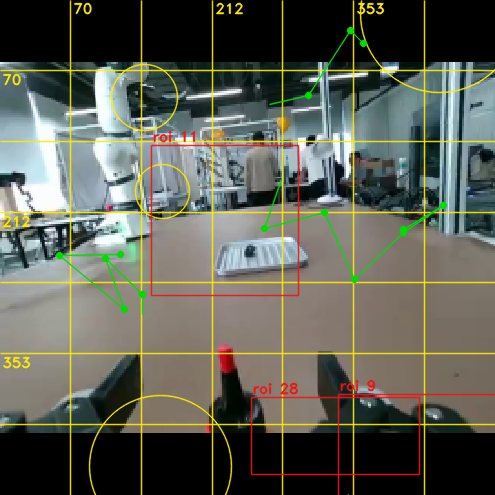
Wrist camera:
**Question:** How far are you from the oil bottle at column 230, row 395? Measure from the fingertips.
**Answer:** 0.036 metres

